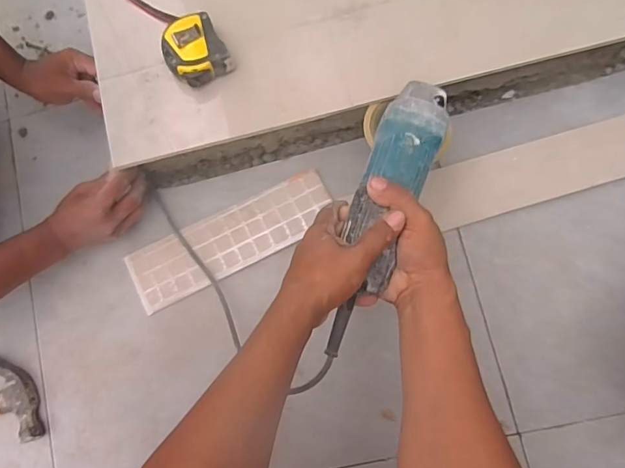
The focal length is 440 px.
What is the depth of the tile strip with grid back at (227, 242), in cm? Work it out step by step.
Endpoints: (134, 287), (327, 189)
Actual size ≈ 30.0 cm
Size in pixels = sqrt((327 - 134)^2 + (287 - 189)^2) = 216 px
Depth = focal length * actual size / size in pixels = 440 * 30.0 / 216 = 61.1 cm
